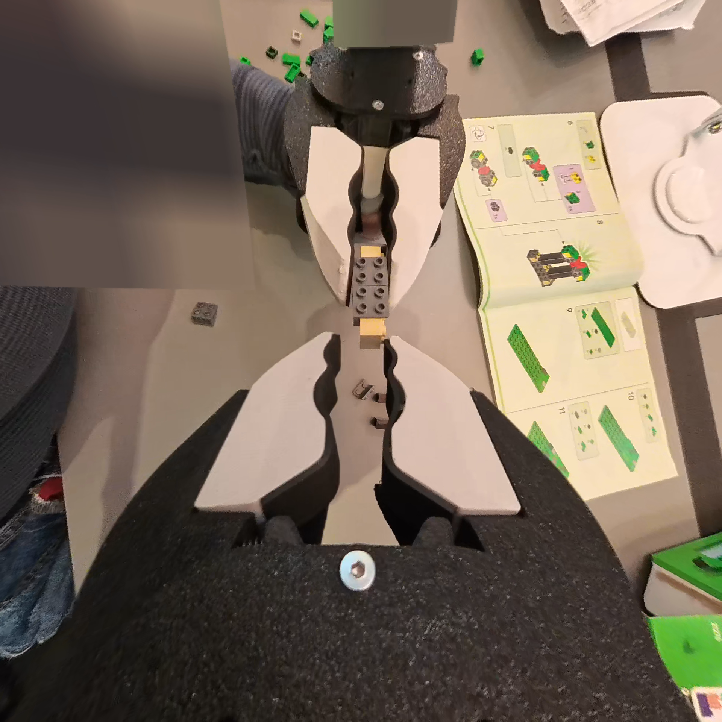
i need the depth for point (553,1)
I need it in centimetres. 29.6 centimetres.
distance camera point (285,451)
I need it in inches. 2.9 inches.
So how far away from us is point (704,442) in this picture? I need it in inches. 12.5 inches.
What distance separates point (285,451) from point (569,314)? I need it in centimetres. 32.9 centimetres.
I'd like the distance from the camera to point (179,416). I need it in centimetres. 24.8 centimetres.
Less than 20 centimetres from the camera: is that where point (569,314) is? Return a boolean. False
